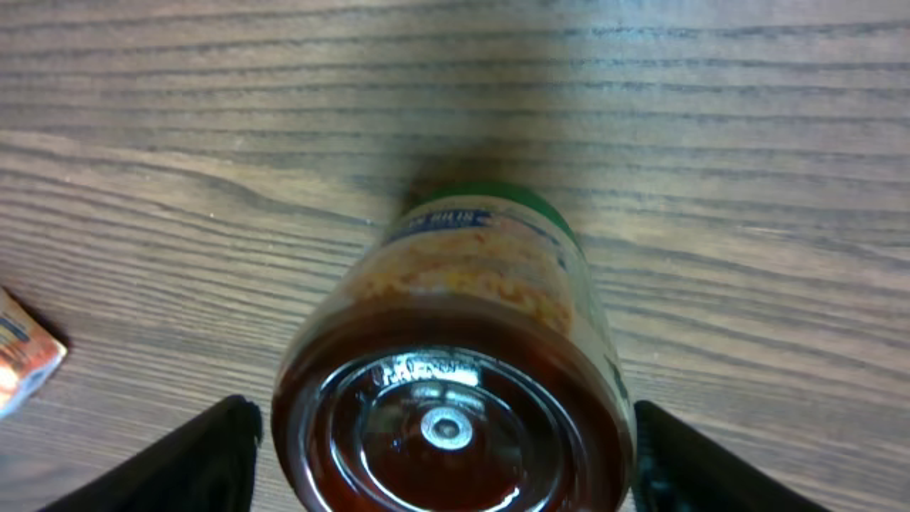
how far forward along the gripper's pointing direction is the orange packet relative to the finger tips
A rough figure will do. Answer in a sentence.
Depth-wise, along the approach, the orange packet lies in front of the fingers by 8 centimeters.
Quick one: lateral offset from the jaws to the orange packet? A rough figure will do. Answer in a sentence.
The lateral move that lines the hand up with the orange packet is 17 centimeters to the left.
